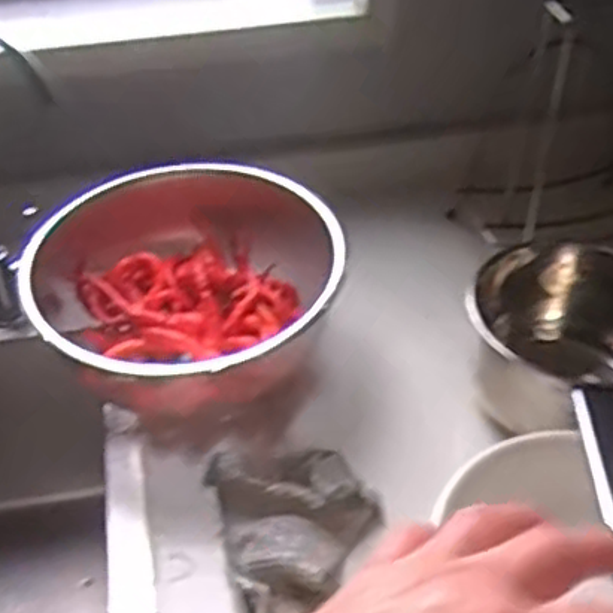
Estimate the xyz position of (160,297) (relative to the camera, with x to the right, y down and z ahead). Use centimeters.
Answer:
(-10.2, -0.6, 62.4)

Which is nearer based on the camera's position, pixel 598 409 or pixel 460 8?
pixel 598 409

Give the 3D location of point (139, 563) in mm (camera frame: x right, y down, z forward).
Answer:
(-99, 151, 532)

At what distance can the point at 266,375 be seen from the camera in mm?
600

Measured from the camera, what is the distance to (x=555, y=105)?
0.612 meters

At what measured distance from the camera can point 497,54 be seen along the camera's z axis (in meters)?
0.735

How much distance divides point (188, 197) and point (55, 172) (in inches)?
4.93

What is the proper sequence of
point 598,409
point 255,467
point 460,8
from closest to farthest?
1. point 598,409
2. point 255,467
3. point 460,8

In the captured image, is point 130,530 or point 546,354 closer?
point 130,530

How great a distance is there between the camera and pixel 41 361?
0.693 m

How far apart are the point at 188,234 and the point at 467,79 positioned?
270mm

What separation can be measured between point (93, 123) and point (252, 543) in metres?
0.349

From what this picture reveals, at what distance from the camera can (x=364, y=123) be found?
0.758 meters

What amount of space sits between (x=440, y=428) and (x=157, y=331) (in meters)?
0.202

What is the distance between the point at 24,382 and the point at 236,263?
202 mm

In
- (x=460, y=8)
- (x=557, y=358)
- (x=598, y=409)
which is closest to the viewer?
(x=598, y=409)

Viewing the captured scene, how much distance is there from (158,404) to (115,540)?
0.316 feet

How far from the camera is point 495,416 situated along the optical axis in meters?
0.571

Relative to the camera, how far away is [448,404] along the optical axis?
0.634 m

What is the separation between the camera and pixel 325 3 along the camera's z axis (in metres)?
0.799

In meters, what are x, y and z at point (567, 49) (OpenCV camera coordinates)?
(0.168, -0.166, 0.585)

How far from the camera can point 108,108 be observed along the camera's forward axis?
0.679 m
